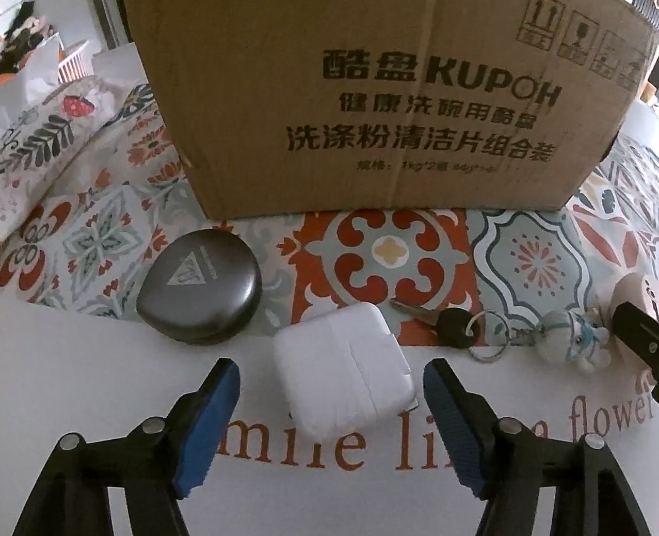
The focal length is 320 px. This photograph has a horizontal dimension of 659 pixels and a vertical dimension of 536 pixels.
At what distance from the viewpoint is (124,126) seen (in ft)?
0.803

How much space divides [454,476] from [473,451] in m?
0.062

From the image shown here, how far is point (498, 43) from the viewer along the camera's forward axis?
3.26 inches

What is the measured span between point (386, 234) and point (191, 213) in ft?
0.380

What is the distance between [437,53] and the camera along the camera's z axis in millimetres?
91

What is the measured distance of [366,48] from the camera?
0.297ft

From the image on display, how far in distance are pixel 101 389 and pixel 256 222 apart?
0.125 m

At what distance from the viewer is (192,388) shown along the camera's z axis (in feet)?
0.414

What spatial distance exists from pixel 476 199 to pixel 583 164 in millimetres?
74

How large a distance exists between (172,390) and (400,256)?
130 millimetres

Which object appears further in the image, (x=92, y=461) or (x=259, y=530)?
(x=259, y=530)

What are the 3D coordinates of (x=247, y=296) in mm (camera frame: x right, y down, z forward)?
(-33, 11, 127)

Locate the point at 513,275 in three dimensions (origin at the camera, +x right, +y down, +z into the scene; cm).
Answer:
(10.1, 0.3, 15.4)

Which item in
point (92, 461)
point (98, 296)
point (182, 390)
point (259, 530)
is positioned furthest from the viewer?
point (98, 296)

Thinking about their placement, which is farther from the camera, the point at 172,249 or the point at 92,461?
the point at 172,249

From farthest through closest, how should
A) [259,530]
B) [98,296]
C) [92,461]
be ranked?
[98,296] > [259,530] > [92,461]

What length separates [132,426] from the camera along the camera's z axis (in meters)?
0.115

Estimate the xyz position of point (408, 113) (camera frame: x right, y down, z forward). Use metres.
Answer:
(0.032, -0.063, 0.116)

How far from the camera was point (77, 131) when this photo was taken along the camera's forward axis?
0.684 feet

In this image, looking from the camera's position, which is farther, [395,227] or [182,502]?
[395,227]

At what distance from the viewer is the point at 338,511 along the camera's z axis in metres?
0.100

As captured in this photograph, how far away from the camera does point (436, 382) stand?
3.87 inches

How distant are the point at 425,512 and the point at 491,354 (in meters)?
0.079
